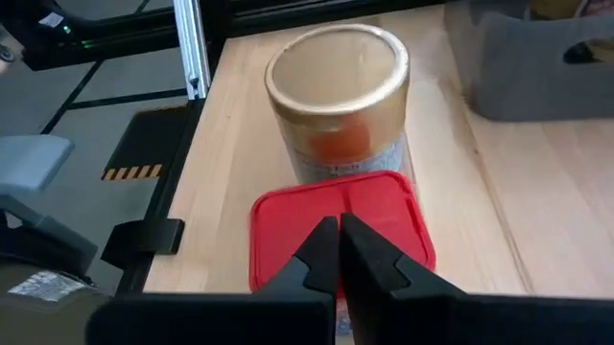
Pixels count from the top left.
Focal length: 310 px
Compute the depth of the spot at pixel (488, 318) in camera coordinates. Approximately 36 mm
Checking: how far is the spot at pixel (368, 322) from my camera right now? Approximately 71 mm
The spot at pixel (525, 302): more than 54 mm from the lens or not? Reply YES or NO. NO
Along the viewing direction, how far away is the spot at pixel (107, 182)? Approximately 1317 mm
